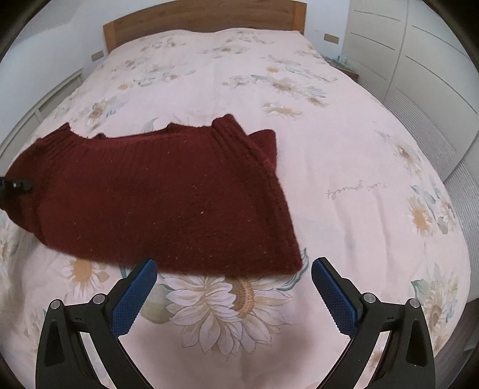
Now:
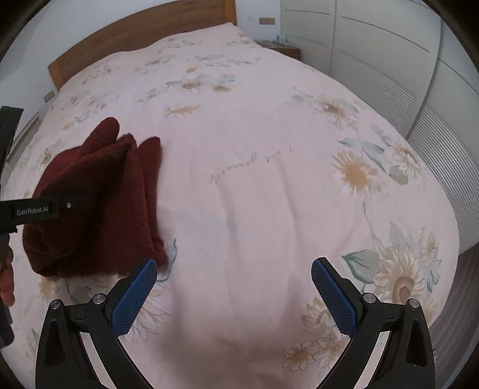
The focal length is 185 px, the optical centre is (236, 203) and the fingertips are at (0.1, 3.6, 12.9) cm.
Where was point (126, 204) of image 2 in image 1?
[261, 200]
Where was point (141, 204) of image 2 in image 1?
[282, 204]
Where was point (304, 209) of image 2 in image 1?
[394, 240]
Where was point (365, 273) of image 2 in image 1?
[421, 297]
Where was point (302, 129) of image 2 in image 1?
[388, 168]
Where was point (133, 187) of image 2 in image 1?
[272, 183]
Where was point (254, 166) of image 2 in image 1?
[361, 192]
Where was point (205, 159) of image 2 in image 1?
[322, 172]
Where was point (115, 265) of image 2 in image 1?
[228, 267]
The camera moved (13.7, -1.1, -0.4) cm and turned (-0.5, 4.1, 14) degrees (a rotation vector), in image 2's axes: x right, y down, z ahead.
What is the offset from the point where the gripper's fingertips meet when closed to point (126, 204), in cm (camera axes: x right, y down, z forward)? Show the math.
Match in image 1: (261, 200)
Lens distortion: too large to triangulate
Estimated depth ≈ 19.2 cm
Right of the camera ≈ -13.0 cm
Down from the camera ≈ 0.1 cm
From the fingertips = (right, down, depth) - fingertips = (-13.0, 0.1, 19.2) - (0.1, 3.6, 12.9) = (-13.1, -3.5, 6.3) cm
If I closed now, would that point be between the fingertips? no
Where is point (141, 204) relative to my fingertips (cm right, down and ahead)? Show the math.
Match in image 1: (282, 204)
Lens distortion: small
Without the rotation = (282, 204) rotated by (0.5, -4.1, -14) degrees = (267, 193)
Shift in x = 267 - 141 = 126 px
Pixels from centre = 267 - 236 = 31 px
Depth = (focal length × move right - pixels from centre × move ahead) / shift = (185 × 13.7 - 31 × (-0.4)) / 126 = (2534.5 - (-12.4)) / 126 = 2546.9 / 126 = 20.2 cm
Right of the camera ≈ -11.4 cm
Down from the camera ≈ 0.1 cm
From the fingertips = (right, down, depth) - fingertips = (-11.4, 0.1, 20.2) - (0.1, 3.6, 12.9) = (-11.5, -3.5, 7.3) cm
If I closed now, would that point be between the fingertips? no
